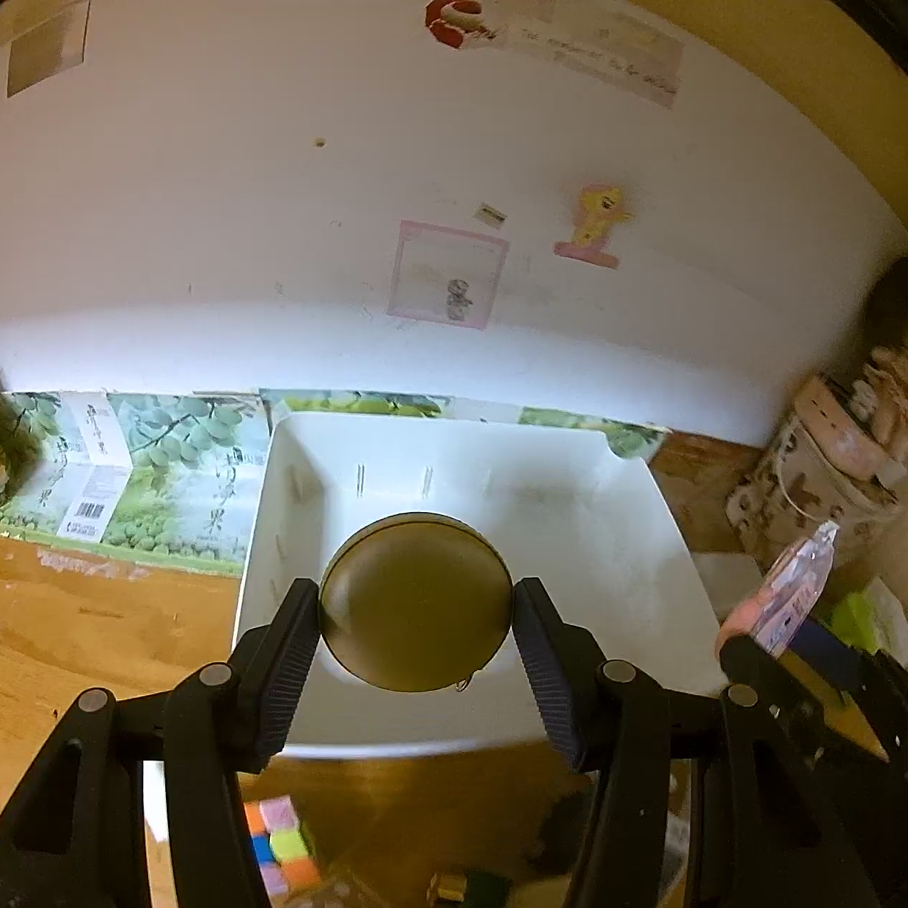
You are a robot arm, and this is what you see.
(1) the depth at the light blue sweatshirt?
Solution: no light blue sweatshirt in this image
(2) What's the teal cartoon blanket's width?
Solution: teal cartoon blanket not visible
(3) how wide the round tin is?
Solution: around 4.8 cm
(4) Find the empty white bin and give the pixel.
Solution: <661, 562>
